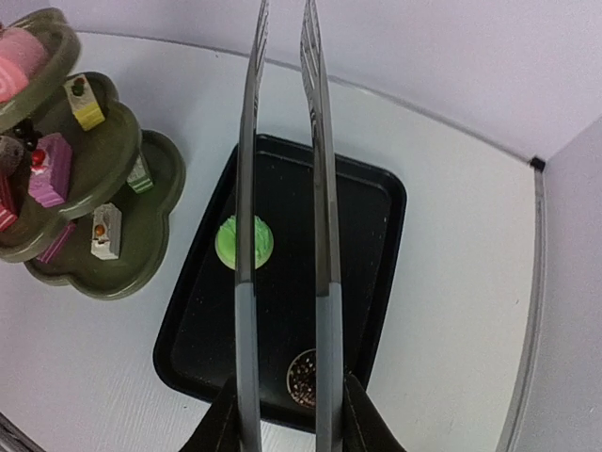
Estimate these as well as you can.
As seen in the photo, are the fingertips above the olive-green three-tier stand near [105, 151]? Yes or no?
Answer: No.
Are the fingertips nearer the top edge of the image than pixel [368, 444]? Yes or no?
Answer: Yes.
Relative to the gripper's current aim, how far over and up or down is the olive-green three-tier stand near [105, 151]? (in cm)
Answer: 19 cm to the left and 3 cm up to line up with the olive-green three-tier stand.
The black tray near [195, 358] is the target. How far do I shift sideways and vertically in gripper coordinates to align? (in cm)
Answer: The in-plane displacement from the gripper axis to the black tray near [195, 358] amounts to 11 cm to the left and 20 cm down.
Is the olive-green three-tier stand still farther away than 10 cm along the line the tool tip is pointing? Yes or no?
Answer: Yes.
